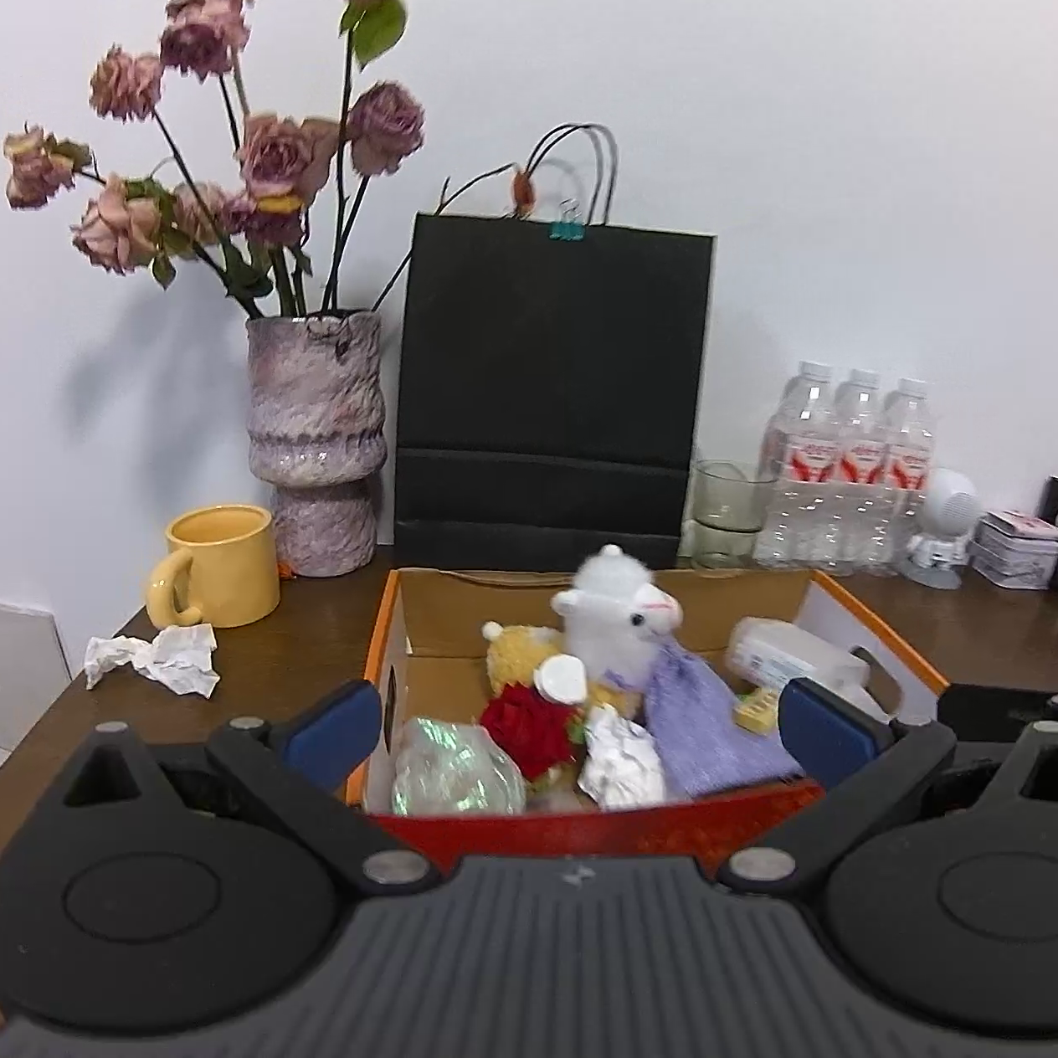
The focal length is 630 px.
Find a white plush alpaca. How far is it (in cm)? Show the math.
Location: (614, 613)
Opposite edges: (572, 583), (656, 656)
Size in pixels = sqrt((656 - 572)^2 + (656 - 583)^2) = 111 px
True size ≈ 6.2 cm
Distance from the camera = focal length * true size / size in pixels = 630 * 6.2 / 111 = 35.2 cm
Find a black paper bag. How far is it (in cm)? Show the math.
Location: (549, 379)
Opposite edges: (400, 387), (696, 409)
Size in pixels = sqrt((696 - 400)^2 + (409 - 387)^2) = 297 px
True size ≈ 24.7 cm
Distance from the camera = focal length * true size / size in pixels = 630 * 24.7 / 297 = 52.4 cm
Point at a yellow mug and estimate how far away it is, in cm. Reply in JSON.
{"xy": [218, 564], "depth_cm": 43.1}
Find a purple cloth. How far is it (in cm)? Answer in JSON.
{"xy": [707, 753], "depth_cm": 30.3}
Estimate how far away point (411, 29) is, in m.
0.461
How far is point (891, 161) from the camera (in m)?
0.539
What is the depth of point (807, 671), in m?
0.378
